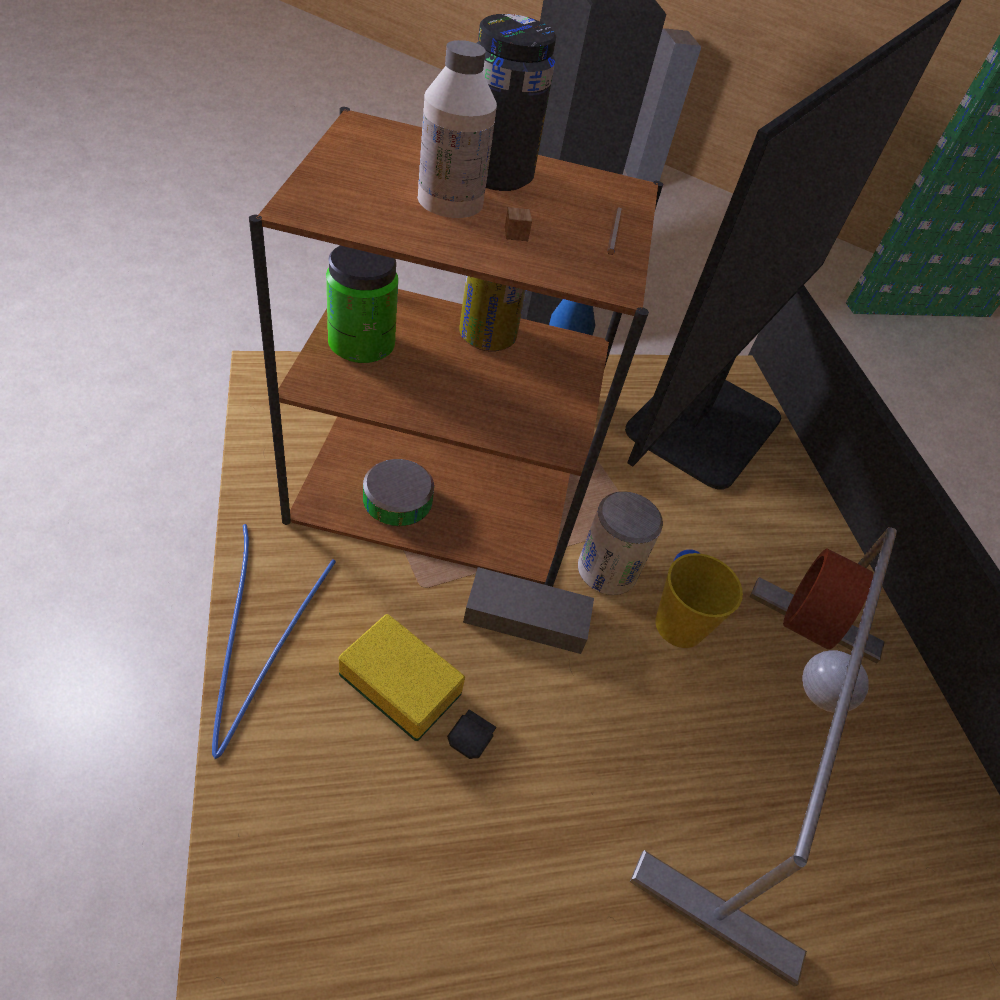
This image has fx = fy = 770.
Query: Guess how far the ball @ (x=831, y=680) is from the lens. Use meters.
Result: 0.697 meters
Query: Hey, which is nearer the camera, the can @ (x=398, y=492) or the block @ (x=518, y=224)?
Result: the block
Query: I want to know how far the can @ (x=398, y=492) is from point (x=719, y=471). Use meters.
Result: 0.450 meters
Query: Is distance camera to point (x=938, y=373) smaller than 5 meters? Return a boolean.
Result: true
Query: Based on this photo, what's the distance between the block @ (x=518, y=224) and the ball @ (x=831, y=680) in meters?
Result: 0.487 meters
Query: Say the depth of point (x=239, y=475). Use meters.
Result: 0.953 meters
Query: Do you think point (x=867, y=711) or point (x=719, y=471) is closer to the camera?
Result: point (x=867, y=711)
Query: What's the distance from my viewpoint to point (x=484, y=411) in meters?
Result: 0.798 meters
